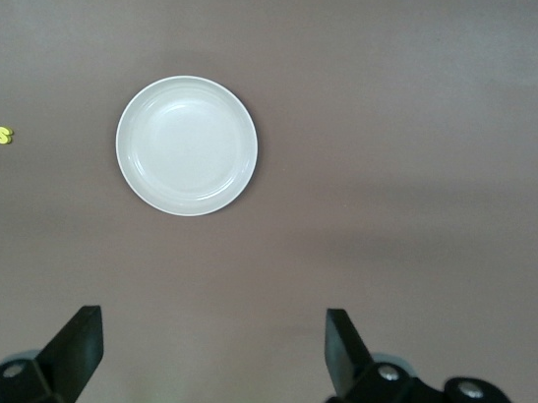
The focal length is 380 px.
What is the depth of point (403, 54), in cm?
52.3
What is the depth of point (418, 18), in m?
0.51
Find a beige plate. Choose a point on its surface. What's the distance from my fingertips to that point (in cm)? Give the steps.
Where the fingertips would meet: pixel (217, 316), depth ≈ 16.4 cm
Beige plate: pixel (187, 146), depth ≈ 55.3 cm
Forward = object depth − fingertip depth = 55.3 − 16.4 = 38.9 cm
Right of the fingertips ≈ -6.9 cm
Down from the fingertips ≈ -10.6 cm
Straight-line distance = √(forward² + right² + down²) = √(38.9² + (-6.9)² + (-10.6)²) = 40.9 cm
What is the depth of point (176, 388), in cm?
65.0
